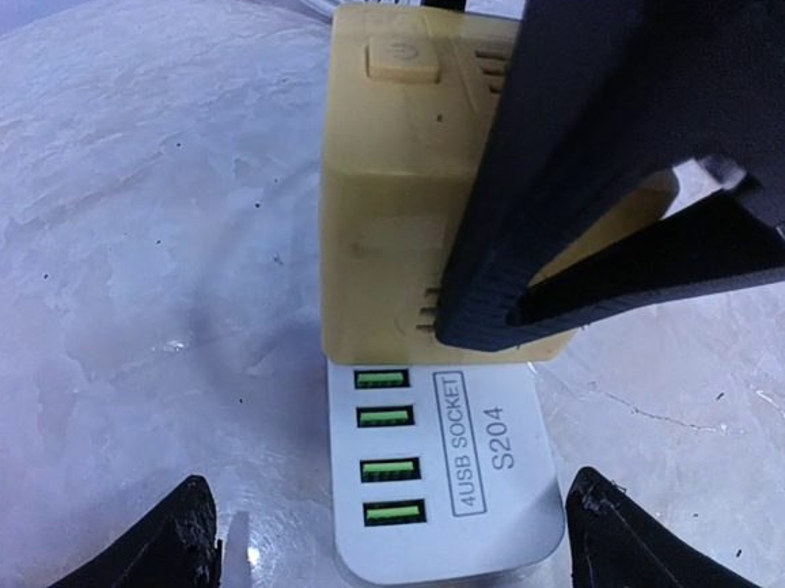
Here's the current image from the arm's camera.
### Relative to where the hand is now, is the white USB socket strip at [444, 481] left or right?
Right, judging by the image.

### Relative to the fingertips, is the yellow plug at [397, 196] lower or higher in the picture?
The yellow plug at [397, 196] is higher in the picture.

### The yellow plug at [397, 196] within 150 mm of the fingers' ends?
Yes

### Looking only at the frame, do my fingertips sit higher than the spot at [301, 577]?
Yes.

